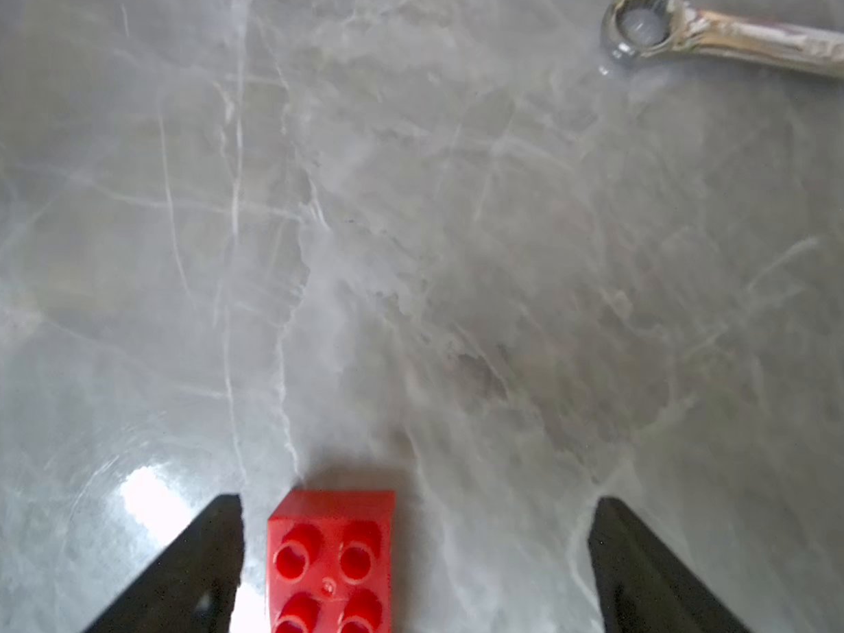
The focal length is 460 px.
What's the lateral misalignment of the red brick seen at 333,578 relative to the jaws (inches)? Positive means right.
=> -1
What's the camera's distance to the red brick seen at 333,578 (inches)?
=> 5
